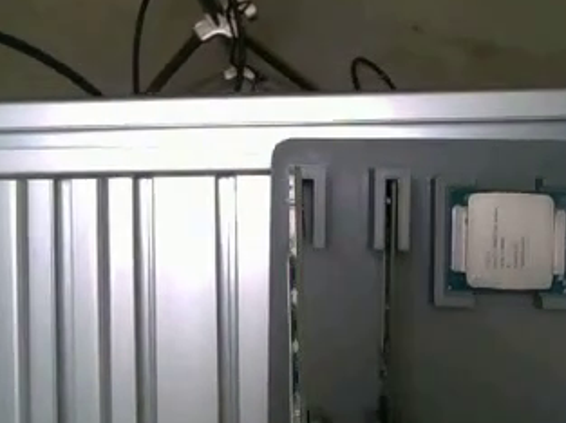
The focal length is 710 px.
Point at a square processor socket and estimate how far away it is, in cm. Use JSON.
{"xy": [509, 234], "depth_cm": 31.0}
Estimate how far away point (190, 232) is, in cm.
34.2
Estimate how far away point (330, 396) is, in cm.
32.5
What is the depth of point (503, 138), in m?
0.34
